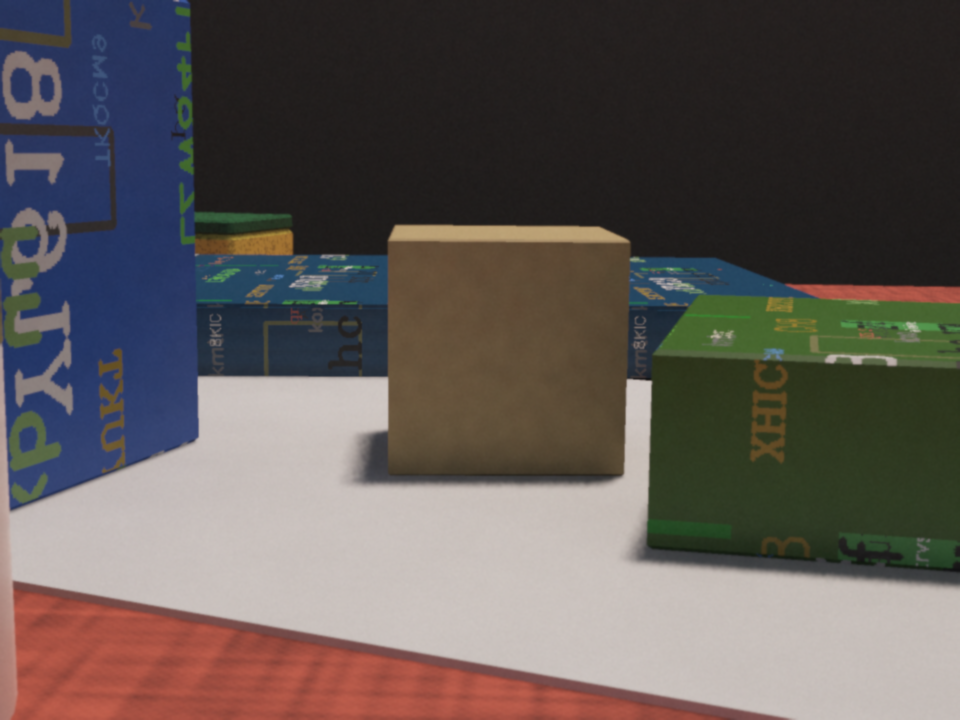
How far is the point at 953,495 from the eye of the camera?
0.640 feet

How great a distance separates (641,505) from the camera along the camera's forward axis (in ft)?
0.764

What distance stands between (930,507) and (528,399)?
0.079 m

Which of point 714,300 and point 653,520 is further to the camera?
point 714,300

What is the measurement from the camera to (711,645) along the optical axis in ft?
0.548

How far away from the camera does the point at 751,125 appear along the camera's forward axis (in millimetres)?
842

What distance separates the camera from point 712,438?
0.662 feet

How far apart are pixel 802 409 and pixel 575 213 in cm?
66.7

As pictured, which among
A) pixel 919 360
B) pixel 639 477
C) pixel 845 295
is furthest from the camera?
pixel 845 295

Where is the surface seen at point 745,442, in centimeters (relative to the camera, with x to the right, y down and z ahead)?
(3.9, 1.2, 20.1)

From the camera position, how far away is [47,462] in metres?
0.233

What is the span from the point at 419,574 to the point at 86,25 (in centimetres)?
11.4

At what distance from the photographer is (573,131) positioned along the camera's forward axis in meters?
0.850

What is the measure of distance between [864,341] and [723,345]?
24 mm

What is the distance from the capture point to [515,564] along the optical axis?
7.83 inches

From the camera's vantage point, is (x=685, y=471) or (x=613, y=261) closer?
(x=685, y=471)

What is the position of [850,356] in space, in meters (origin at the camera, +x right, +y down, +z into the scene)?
(0.054, -0.001, 0.197)
